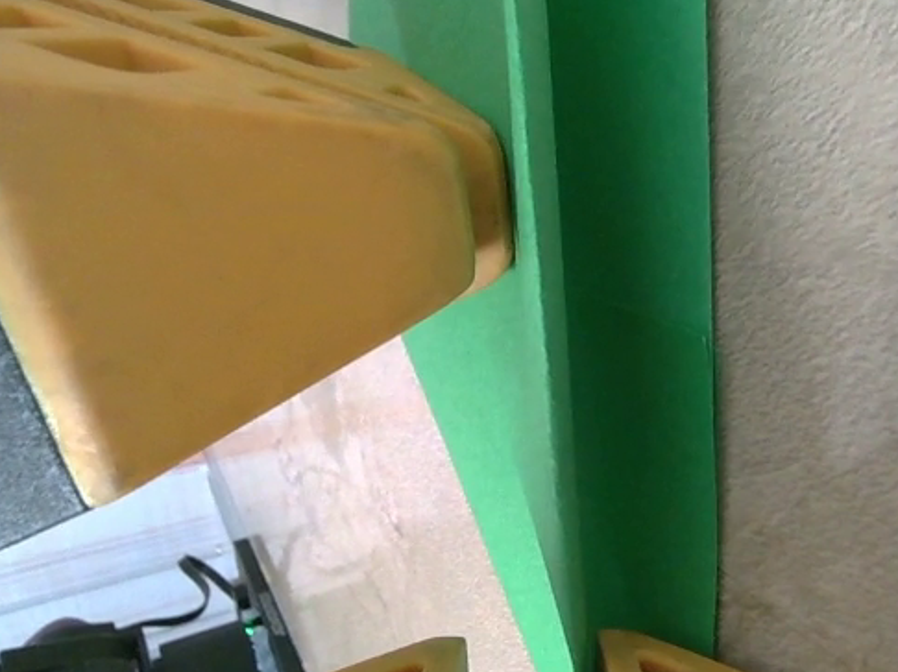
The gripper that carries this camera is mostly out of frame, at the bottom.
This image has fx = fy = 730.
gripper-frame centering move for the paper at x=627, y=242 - right: 10 millimetres, then up: 53 millimetres
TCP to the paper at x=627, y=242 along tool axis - 9 millimetres
